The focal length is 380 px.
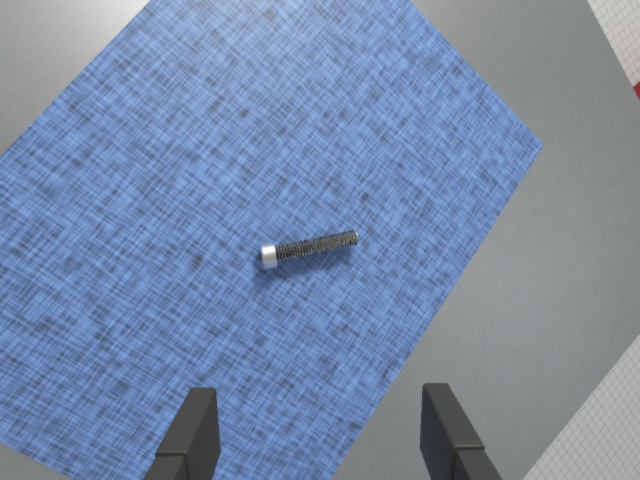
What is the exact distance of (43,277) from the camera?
0.231 metres

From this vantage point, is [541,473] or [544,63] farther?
[541,473]

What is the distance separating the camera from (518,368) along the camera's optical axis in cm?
33.8

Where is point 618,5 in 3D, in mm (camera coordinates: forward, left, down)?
(1374, -1070, -840)

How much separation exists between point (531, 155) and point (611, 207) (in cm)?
10.8

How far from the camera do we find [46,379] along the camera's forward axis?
23.1 centimetres

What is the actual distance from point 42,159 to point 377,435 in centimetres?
29.9

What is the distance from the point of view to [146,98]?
0.809 ft

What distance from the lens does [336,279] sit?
28.6 cm

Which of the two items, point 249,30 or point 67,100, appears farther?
point 249,30

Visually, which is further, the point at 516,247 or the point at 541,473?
the point at 541,473

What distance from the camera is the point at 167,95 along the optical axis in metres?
0.250

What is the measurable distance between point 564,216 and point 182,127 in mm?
335

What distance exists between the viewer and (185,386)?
0.836ft

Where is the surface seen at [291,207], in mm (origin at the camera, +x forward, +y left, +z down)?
(275, 20, -23)

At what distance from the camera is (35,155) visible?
229mm

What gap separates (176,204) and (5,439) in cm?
16.9
